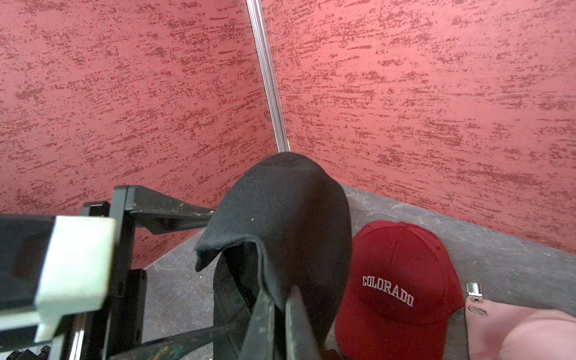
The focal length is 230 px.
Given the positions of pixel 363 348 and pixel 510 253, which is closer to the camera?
pixel 363 348

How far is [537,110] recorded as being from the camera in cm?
39.9

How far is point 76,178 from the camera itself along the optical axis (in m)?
0.547

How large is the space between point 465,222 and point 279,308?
0.633 m

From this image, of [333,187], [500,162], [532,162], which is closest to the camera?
[333,187]

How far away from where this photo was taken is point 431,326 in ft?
1.252

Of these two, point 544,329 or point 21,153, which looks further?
point 21,153

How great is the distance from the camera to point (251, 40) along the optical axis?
0.767 meters

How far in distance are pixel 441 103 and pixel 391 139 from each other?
141 mm

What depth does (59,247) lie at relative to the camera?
0.089m

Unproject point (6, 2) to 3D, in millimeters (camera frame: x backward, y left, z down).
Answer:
(-411, 532, -312)

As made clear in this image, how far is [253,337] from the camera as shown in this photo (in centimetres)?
6.8

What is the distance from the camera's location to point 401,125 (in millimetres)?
578

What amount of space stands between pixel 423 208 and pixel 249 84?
25.22 inches

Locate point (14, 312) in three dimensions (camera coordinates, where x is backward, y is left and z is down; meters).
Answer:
(-0.078, 0.092, 0.041)

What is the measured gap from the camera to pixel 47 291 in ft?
0.272

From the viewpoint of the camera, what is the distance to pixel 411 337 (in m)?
0.370

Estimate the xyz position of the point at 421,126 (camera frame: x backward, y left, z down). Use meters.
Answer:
(-0.545, -0.306, -0.117)

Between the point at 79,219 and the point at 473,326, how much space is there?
0.510 metres

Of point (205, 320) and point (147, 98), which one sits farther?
point (147, 98)

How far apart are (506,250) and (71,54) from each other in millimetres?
985

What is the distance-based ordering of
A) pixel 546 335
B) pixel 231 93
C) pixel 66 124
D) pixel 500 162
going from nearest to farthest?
pixel 546 335 → pixel 500 162 → pixel 66 124 → pixel 231 93

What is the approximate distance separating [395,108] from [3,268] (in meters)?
0.635
